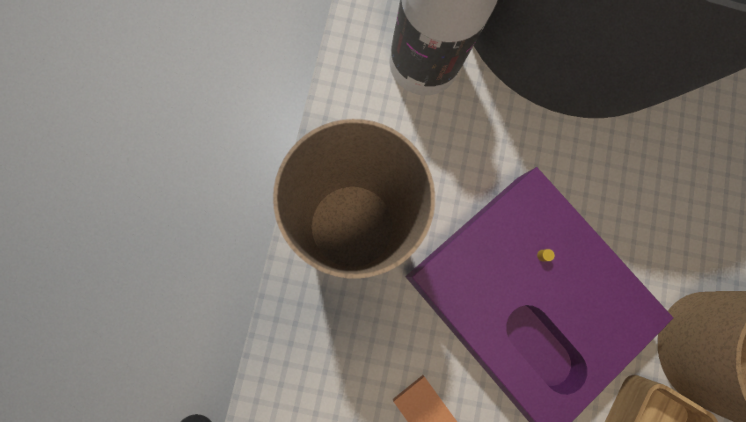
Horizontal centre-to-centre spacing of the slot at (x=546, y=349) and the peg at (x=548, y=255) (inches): 2.3
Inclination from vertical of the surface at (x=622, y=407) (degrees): 0
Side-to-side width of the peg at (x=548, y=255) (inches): 0.3
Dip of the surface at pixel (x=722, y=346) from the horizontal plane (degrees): 90
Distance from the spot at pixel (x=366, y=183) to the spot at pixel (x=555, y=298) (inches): 5.6
